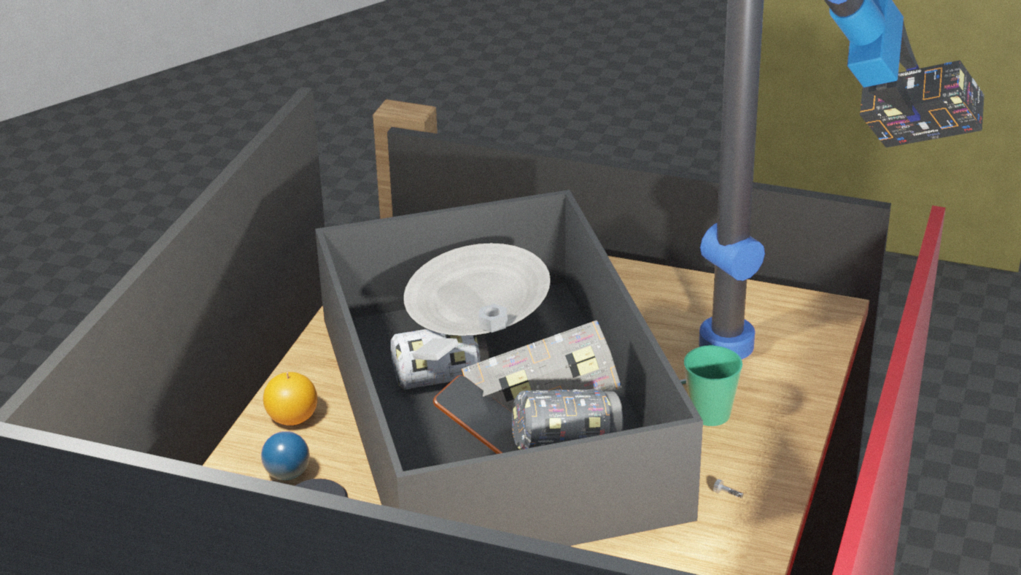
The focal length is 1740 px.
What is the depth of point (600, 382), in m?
2.403
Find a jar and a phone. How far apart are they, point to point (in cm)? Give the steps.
Jar: at (564, 416), depth ≈ 228.2 cm
Phone: at (478, 414), depth ≈ 234.6 cm
Gap in the image plane ≈ 11.4 cm
Depth gap = 234.6 - 228.2 = 6.4 cm
Straight-line distance = √(gap in the image plane² + depth gap²) = √(11.4² + 6.4²) = 13.1 cm
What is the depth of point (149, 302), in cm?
247.6
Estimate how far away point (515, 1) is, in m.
5.480
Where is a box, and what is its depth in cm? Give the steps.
Position in the image: (549, 366)
Edges: (489, 396), (611, 353)
Apparent size = √((611 - 489)² + (396 - 353)²) = 129 px
Real size ≈ 17.6 cm
Depth = focal length × real size / apparent size = 1740 × 17.6 / 129 = 237.4 cm
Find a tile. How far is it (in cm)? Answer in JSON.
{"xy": [435, 349], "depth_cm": 248.8}
